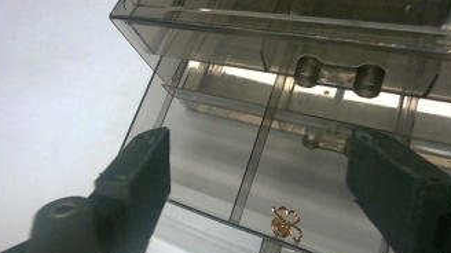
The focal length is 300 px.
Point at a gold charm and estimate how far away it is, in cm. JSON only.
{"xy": [283, 227], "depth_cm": 18.7}
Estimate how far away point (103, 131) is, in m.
0.259
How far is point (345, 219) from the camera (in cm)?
18.1
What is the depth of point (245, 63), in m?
0.153
